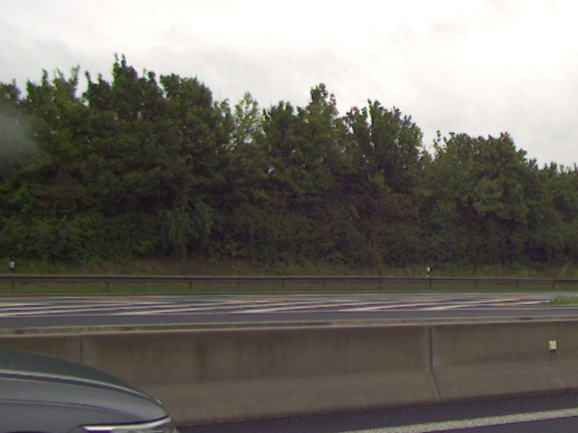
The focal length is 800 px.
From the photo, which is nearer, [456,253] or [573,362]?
[573,362]

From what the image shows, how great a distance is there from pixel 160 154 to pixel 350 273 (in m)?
12.0

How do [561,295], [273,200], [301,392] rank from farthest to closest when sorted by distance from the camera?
[273,200] > [561,295] > [301,392]

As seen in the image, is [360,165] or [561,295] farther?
[360,165]

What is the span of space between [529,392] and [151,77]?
3958cm

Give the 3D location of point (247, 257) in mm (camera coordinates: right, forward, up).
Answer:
(-2285, 46561, -2315)

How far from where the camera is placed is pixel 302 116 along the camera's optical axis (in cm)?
5068

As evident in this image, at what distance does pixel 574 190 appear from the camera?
69334mm

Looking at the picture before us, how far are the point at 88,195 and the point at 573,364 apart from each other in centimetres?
3552

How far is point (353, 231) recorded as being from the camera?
1971 inches

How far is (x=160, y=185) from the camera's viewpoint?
43599mm

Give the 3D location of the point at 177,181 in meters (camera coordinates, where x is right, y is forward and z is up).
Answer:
(-5.85, 43.90, 1.75)

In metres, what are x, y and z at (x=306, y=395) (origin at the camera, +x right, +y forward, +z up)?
(0.18, 7.49, -1.62)

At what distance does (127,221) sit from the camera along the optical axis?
4303cm

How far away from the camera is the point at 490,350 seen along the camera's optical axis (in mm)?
8569

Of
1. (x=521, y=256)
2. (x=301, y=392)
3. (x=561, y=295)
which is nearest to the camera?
(x=301, y=392)

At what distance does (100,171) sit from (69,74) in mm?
7863

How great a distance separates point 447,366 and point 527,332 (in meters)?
1.19

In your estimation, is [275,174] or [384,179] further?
[384,179]

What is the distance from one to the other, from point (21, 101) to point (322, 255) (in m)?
18.5

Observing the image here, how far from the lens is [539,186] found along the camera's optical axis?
202 feet

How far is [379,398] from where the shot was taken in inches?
306

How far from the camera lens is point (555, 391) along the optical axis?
8.51 m
